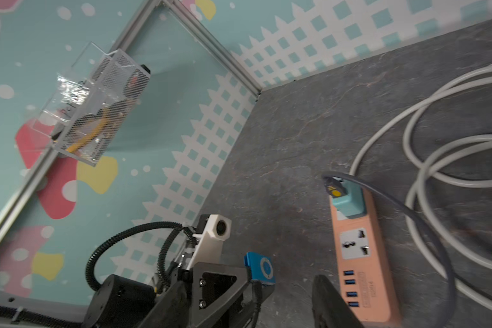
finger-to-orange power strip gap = 212 millimetres.
